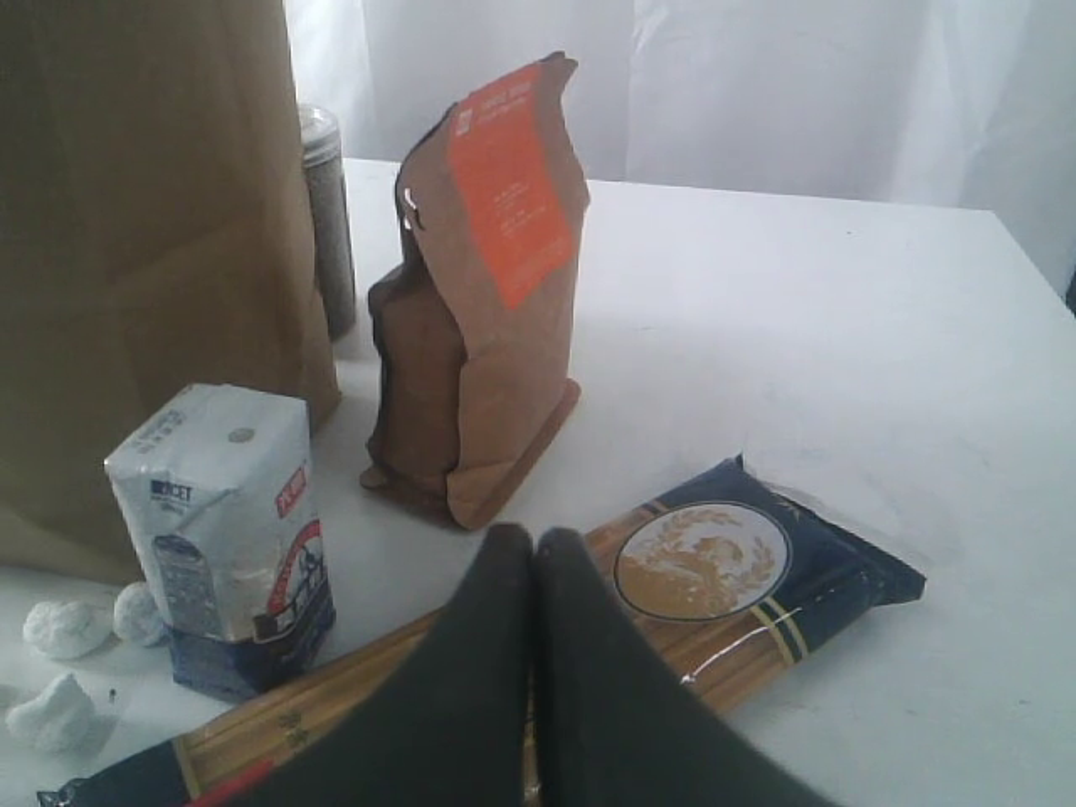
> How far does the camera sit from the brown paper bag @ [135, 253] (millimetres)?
280
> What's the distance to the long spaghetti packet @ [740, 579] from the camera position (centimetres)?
31.0
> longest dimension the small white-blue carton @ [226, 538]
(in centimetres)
10.5
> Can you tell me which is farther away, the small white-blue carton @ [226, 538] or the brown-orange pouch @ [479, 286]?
brown-orange pouch
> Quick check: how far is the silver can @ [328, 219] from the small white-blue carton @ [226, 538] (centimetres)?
26.1
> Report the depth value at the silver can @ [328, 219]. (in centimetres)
46.9
